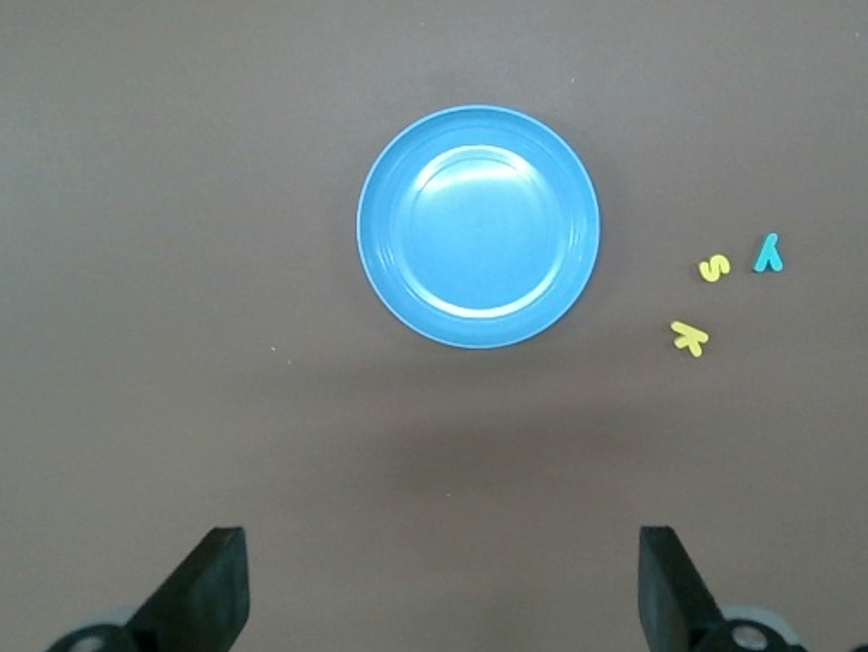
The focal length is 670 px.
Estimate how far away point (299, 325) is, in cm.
57.7
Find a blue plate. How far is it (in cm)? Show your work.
Position in the image: (479, 213)
Edge pixels: (357, 227), (599, 227)
Apparent size = 599 − 357 = 242 px
Actual size ≈ 19.7 cm
Distance = focal length × actual size ÷ apparent size = 670 × 19.7 ÷ 242 = 54.5 cm
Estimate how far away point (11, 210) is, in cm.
56.7
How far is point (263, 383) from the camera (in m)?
0.584
